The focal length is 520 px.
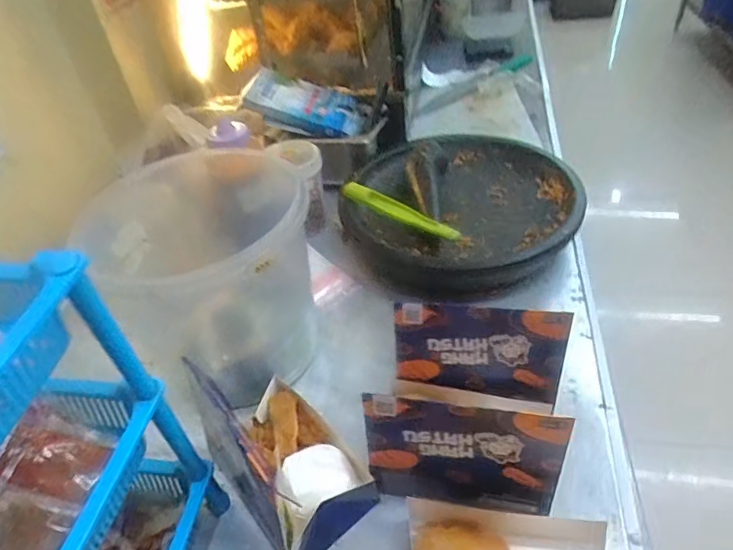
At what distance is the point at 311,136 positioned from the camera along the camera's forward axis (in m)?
0.906

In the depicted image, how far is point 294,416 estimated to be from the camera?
22.44 inches

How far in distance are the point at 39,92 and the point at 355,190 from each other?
22.66 inches

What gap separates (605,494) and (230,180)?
1.918 feet

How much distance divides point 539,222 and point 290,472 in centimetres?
50.4

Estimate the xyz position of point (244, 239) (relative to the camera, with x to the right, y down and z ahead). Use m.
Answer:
(-0.176, -0.051, 0.744)

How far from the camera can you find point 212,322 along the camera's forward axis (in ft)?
2.005

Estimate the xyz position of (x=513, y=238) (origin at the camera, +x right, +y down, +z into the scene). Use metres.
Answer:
(0.215, -0.054, 0.758)

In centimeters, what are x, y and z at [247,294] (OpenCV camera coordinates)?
(-14.8, 2.4, 64.3)

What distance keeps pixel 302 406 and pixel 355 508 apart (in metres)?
0.121

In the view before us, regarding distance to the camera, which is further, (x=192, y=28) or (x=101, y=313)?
(x=192, y=28)

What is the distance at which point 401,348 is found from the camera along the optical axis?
55.4 cm

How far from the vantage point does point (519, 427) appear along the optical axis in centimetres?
42.8

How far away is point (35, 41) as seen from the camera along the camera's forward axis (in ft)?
2.793

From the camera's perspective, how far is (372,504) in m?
0.528

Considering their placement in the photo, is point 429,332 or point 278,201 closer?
point 429,332

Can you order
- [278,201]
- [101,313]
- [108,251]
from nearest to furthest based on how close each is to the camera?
[101,313]
[108,251]
[278,201]

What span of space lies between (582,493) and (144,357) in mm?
495

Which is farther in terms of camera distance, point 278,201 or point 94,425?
point 278,201

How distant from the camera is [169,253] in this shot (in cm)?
66.8

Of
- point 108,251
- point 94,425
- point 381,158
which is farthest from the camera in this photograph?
point 381,158

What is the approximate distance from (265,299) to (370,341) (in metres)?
0.153

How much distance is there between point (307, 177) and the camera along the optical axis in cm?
86.5
